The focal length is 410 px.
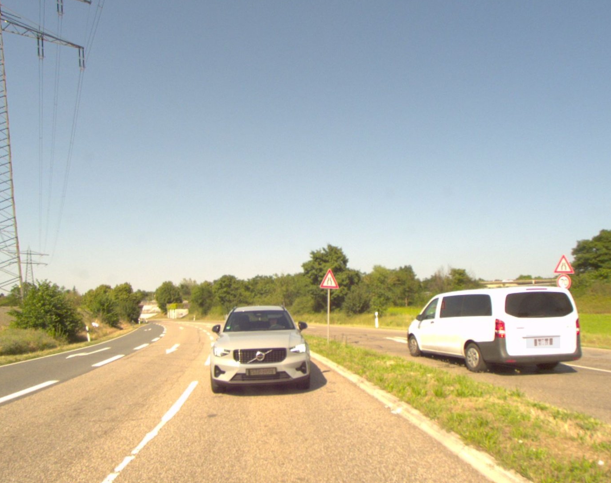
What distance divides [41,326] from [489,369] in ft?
85.6

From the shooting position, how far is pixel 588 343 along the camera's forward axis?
7206 mm

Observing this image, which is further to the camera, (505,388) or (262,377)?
(505,388)

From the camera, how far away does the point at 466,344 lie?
9055 mm

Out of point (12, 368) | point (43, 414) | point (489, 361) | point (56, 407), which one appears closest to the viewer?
point (43, 414)

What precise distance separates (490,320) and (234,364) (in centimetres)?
535

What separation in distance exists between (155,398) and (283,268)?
170ft

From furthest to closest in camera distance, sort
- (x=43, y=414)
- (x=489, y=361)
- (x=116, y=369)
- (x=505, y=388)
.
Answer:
(x=116, y=369) → (x=489, y=361) → (x=505, y=388) → (x=43, y=414)

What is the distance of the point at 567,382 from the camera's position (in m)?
8.09

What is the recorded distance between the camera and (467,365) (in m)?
9.12

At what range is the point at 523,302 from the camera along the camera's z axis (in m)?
7.56

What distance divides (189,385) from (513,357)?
6.72 m

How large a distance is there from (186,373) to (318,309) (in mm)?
41213

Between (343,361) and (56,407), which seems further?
(343,361)

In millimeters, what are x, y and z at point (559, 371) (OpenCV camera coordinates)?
(4392, 2272, 7043)

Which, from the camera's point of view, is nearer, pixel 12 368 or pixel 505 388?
pixel 505 388

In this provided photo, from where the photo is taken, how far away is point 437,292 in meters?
68.0

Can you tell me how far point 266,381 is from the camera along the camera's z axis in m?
6.47

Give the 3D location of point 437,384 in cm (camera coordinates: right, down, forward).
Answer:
(233, 254, 702)

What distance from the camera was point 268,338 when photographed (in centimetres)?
763

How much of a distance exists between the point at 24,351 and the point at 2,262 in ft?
139

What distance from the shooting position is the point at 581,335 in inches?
283

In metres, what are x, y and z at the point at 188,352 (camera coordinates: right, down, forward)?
(-4.87, 4.56, 15.99)
